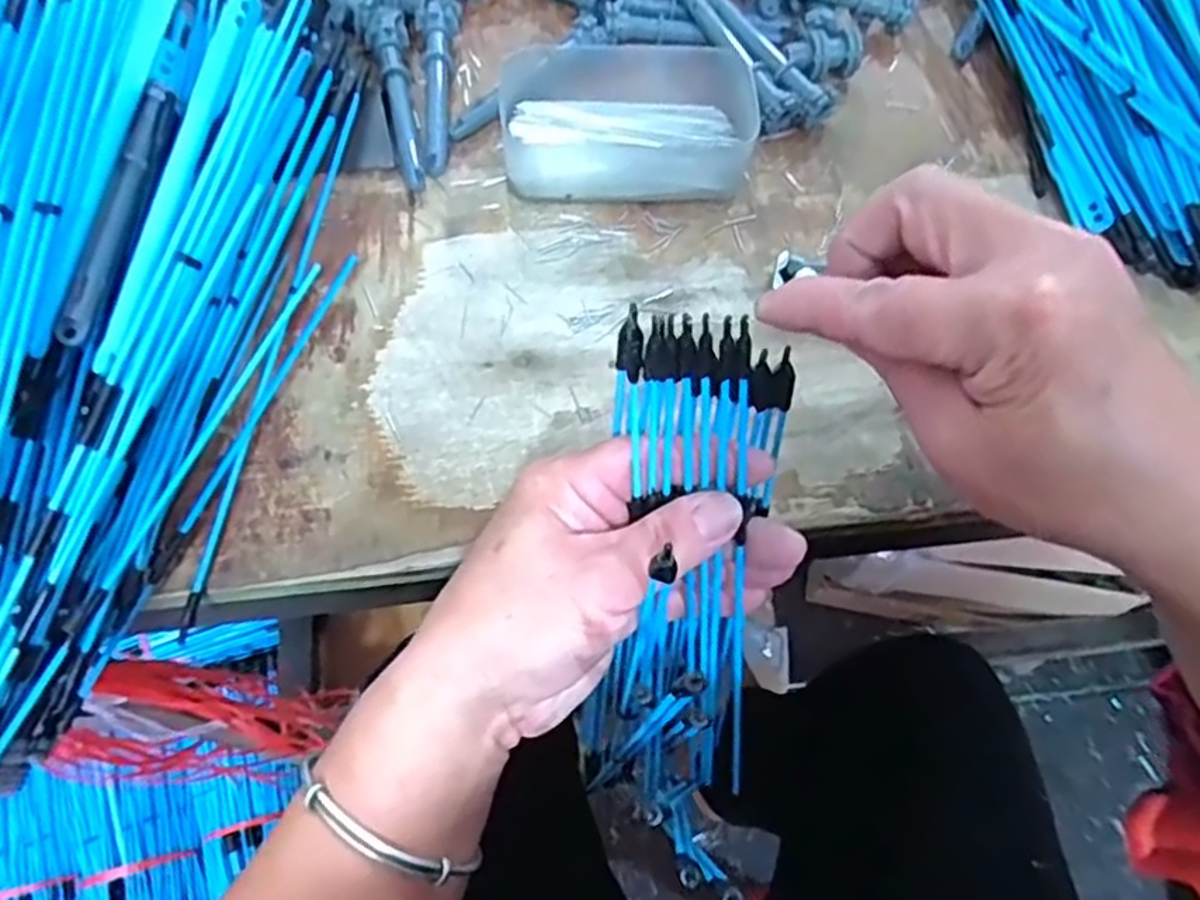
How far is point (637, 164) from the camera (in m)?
0.40
